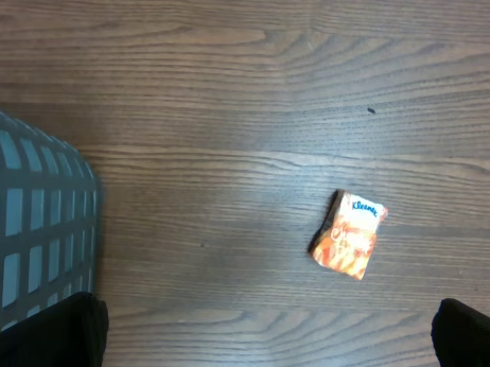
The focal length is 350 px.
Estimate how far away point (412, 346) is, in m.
0.36
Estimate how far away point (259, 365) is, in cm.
35.3
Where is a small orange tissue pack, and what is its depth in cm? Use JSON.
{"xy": [345, 242], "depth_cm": 32.4}
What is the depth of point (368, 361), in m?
0.36
